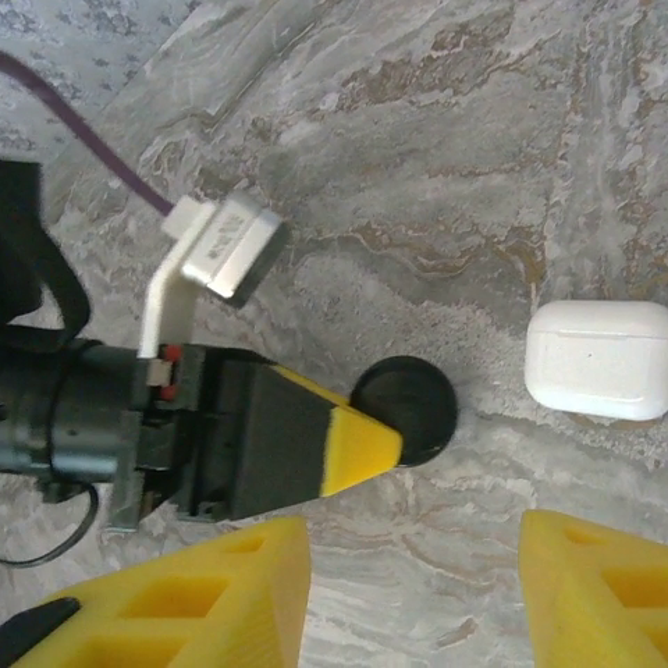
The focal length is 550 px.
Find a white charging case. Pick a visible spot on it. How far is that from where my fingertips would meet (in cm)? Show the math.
Where the fingertips would meet: pixel (414, 539), depth ~ 9.4 cm
White charging case: pixel (603, 358), depth ~ 20.3 cm
Forward = object depth - fingertip depth = 20.3 - 9.4 = 10.9 cm
Right of the fingertips ~ 7.2 cm
Down from the fingertips ~ -2.6 cm
Total distance = sqrt(forward**2 + right**2 + down**2) = sqrt(10.9**2 + 7.2**2 + (-2.6)**2) = 13.3 cm
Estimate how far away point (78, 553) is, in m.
0.460
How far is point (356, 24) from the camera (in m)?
0.343
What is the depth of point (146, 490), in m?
0.190
